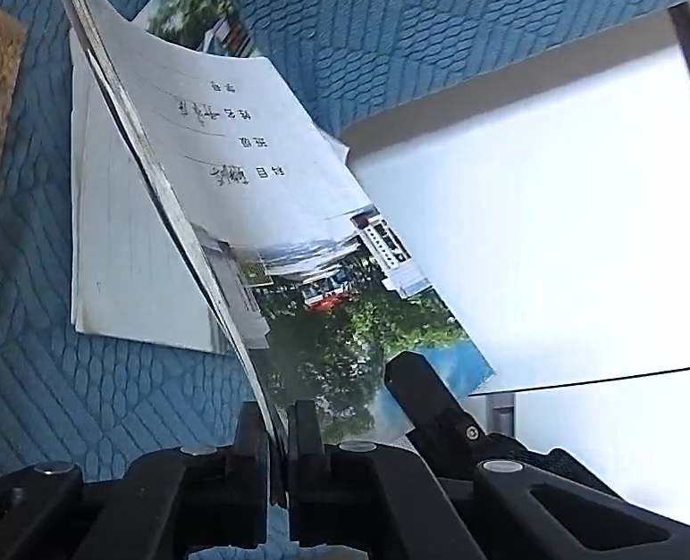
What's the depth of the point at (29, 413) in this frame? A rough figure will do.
28 cm

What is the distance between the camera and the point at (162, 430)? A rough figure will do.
36 cm

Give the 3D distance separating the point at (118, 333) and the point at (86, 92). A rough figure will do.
13 cm

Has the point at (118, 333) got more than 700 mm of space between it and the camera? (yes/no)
no

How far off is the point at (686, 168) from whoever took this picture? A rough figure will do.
55 cm

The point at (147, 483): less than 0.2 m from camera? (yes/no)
yes

